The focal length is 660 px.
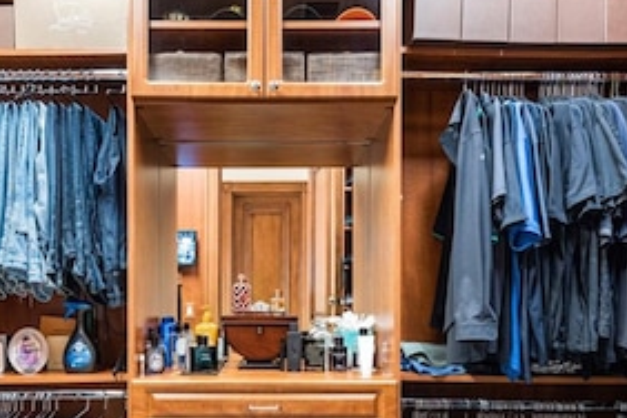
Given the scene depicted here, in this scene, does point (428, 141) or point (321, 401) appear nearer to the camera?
point (321, 401)

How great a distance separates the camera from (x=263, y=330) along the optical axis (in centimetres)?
206

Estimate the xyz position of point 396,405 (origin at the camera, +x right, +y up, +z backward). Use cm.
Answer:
(24, -57, -186)

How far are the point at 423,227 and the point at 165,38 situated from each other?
3.62ft

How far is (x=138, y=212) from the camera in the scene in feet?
6.39

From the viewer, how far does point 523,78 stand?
2.23 meters

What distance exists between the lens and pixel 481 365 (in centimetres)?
212

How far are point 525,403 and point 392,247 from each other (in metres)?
0.74

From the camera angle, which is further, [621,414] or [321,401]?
[621,414]

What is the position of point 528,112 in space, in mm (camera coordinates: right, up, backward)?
(630, 274, -2087)

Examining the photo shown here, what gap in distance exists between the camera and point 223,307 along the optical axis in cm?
238

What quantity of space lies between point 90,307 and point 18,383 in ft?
1.10

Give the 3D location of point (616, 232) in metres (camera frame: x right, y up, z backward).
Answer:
(0.86, -0.08, -1.98)

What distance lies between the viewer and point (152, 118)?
2067 millimetres

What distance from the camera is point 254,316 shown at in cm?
207

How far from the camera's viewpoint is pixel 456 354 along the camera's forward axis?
6.66ft

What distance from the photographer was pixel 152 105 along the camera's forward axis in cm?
197

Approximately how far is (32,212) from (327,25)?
3.39ft

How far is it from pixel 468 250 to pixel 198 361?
87 cm

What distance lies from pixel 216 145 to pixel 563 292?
1.22 meters

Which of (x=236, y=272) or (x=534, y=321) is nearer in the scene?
(x=534, y=321)
